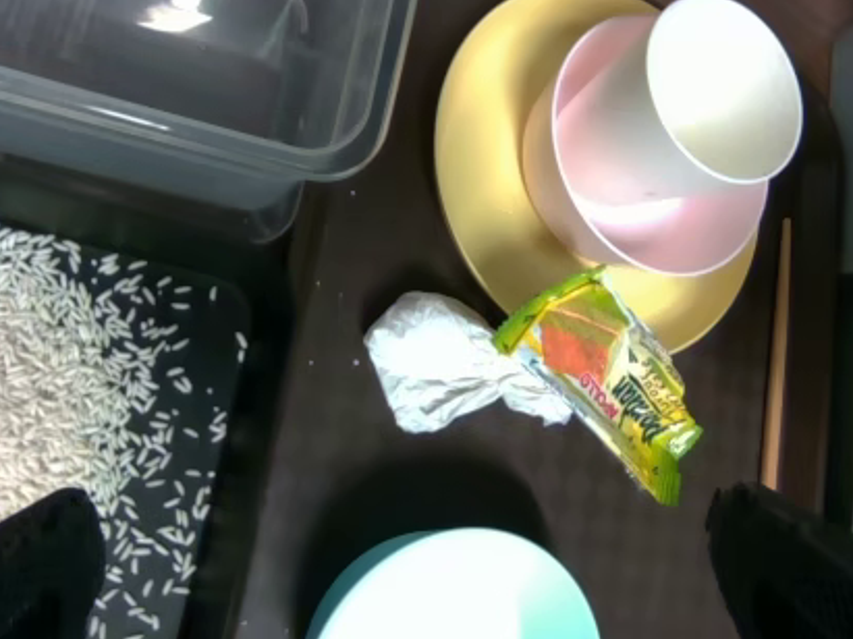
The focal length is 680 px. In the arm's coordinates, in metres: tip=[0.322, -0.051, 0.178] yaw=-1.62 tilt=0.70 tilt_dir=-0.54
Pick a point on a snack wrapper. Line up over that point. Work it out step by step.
Snack wrapper: at (578, 337)
Where the gripper would land: (225, 433)
Error right in the image ≈ 0.135 m
Error up in the image ≈ 0.040 m
Image right, in the arm's axes = (cos(yaw), sin(yaw)) = (cos(-1.62), sin(-1.62)) = (-0.049, -0.999)
Image up, in the arm's axes = (-sin(yaw), cos(yaw)) = (0.999, -0.049)
Move = error right × image right + error up × image up = 0.135 × (-0.049, -0.999) + 0.040 × (0.999, -0.049) = (0.033, -0.137) m
Goal = tip + move = (0.322, -0.051) + (0.033, -0.137) = (0.355, -0.188) m
Length of the move = √(0.033² + (-0.137)²) = 0.141 m
Already lined up (within 0.02 m)? 0.141 ≥ 0.02, so no
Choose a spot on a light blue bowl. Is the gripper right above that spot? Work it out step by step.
Light blue bowl: at (459, 592)
Where the gripper would land: (225, 433)
Error right in the image ≈ 0.094 m
Error up in the image ≈ -0.063 m
Image right, in the arm's axes = (cos(yaw), sin(yaw)) = (cos(-1.62), sin(-1.62)) = (-0.049, -0.999)
Image up, in the arm's axes = (-sin(yaw), cos(yaw)) = (0.999, -0.049)
Move = error right × image right + error up × image up = 0.094 × (-0.049, -0.999) + (-0.063) × (0.999, -0.049) = (-0.068, -0.091) m
Goal = tip + move = (0.322, -0.051) + (-0.068, -0.091) = (0.254, -0.142) m
Length of the move = √((-0.068)² + (-0.091)²) = 0.114 m
Lined up (within 0.02 m)? 0.114 ≥ 0.02, so no
